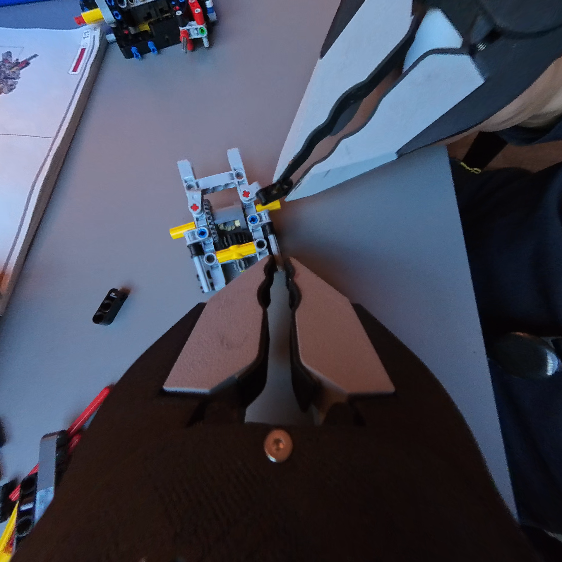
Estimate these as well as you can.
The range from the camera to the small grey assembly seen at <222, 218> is six inches.
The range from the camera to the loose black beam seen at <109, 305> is six inches.
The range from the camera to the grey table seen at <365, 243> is seven inches.
